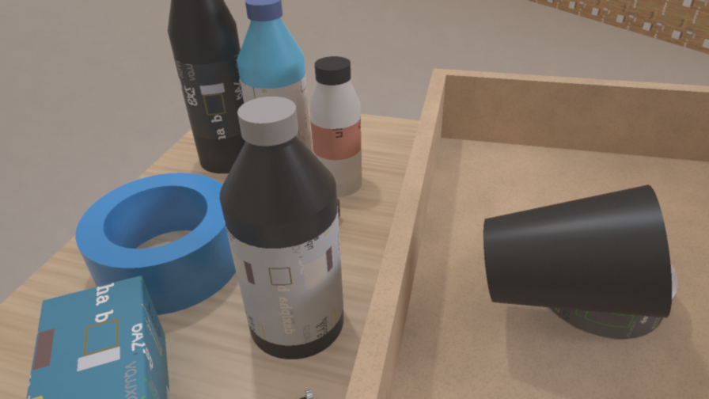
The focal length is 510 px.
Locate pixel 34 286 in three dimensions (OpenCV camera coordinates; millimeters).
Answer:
(-248, 68, 398)

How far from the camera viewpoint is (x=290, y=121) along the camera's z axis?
0.856 ft

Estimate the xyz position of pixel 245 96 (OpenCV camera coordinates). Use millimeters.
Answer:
(-98, -92, 462)

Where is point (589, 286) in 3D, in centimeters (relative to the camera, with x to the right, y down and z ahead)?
(12.9, 4.7, 28.2)

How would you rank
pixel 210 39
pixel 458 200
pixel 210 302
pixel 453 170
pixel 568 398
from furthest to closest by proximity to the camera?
pixel 453 170, pixel 458 200, pixel 210 39, pixel 210 302, pixel 568 398

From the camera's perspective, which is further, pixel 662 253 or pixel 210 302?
pixel 210 302

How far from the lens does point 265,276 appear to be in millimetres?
294

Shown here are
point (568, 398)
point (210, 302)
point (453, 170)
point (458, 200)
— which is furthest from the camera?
point (453, 170)

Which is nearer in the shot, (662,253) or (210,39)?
(662,253)

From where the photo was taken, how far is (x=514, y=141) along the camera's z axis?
1.771 feet

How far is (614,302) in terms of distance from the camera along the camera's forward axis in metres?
0.282

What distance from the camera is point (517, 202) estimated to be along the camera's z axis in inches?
18.21

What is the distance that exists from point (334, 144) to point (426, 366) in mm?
204

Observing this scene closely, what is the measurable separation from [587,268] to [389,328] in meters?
0.113

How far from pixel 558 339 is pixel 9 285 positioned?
69.59 inches

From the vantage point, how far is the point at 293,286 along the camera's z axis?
0.978 feet

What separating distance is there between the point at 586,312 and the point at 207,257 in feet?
0.851

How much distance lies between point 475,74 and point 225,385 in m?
0.368

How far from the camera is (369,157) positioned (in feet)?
1.751

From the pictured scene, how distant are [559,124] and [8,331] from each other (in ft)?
1.660

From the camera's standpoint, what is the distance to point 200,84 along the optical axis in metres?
0.459

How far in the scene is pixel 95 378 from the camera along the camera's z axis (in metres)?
0.263

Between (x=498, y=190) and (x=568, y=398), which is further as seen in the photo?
(x=498, y=190)
